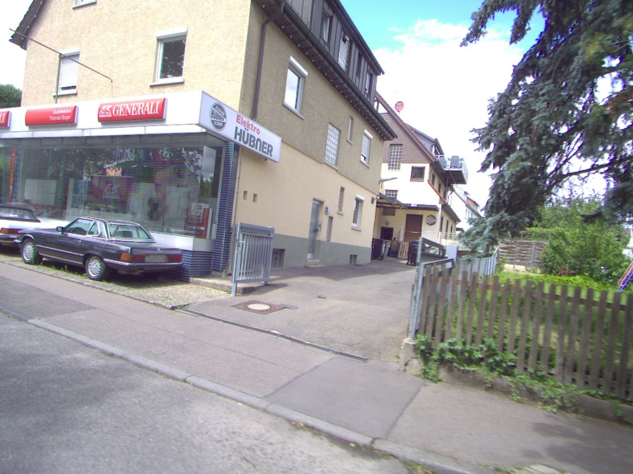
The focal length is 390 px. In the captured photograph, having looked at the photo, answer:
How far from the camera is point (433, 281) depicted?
4944 mm

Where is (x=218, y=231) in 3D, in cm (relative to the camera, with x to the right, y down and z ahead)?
(-255, -13, 1011)

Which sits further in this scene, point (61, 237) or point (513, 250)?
point (513, 250)

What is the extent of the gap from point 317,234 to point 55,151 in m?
10.8

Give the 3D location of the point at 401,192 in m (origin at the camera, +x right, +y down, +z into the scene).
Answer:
(6.69, -3.35, 30.99)

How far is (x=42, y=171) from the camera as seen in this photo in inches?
590

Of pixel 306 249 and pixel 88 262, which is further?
pixel 306 249

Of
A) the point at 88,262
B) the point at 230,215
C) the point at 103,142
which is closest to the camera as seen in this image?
the point at 88,262

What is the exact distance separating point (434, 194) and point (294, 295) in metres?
23.4

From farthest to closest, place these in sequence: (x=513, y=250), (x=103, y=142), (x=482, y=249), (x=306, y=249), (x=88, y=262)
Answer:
1. (x=513, y=250)
2. (x=306, y=249)
3. (x=103, y=142)
4. (x=88, y=262)
5. (x=482, y=249)

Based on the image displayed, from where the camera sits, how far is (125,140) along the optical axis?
438 inches

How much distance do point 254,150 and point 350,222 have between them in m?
8.47

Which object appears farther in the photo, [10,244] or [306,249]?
[306,249]

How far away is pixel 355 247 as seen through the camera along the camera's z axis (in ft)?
61.1

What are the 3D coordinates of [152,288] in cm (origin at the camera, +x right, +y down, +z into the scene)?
(-352, 106, 830)

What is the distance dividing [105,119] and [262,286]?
218 inches

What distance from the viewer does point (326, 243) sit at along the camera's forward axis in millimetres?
15610

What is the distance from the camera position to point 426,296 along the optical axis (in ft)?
16.4

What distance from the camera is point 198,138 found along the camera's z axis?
998 centimetres

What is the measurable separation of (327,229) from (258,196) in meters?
5.13

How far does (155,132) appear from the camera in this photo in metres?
10.2

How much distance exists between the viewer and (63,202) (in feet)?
44.2

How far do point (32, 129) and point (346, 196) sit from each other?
11.3 meters
